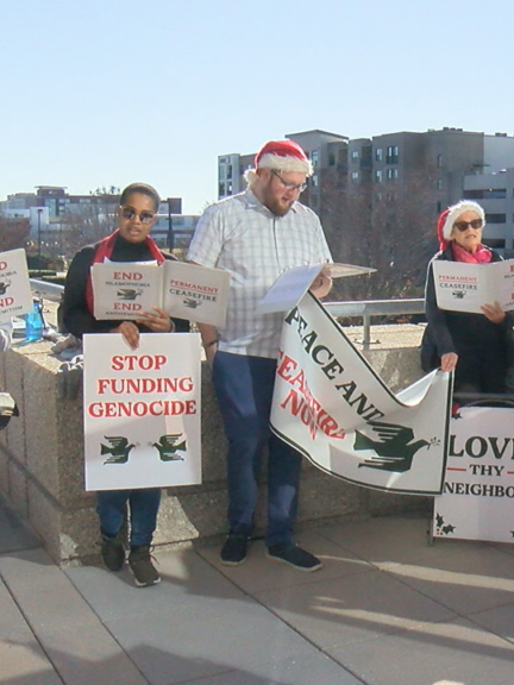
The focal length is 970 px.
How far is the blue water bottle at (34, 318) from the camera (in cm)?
653.7
